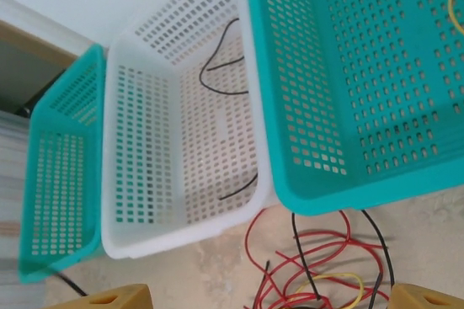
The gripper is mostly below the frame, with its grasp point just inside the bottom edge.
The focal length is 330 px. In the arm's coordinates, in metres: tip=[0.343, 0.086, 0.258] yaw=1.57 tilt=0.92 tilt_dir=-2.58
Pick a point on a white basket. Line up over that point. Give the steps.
White basket: pixel (184, 144)
Spot straight below the gripper: (434, 281)
Error right in the picture ≈ -0.327 m
Error up in the picture ≈ 0.197 m
Picture right, in the arm's axes = (cos(yaw), sin(yaw)) = (cos(1.57), sin(1.57)) = (0.001, 1.000)
Picture up, in the arm's axes = (-sin(yaw), cos(yaw)) = (-1.000, 0.001)
Move = error right × picture right + error up × picture up = -0.327 × (0.001, 1.000) + 0.197 × (-1.000, 0.001) = (-0.197, -0.327) m
Target = tip + move = (0.343, 0.086) + (-0.197, -0.327) = (0.146, -0.241) m
Distance to move = √((-0.197)² + (-0.327)²) = 0.382 m
Lined up to begin with (within 0.02 m)? 0.382 ≥ 0.02, so no
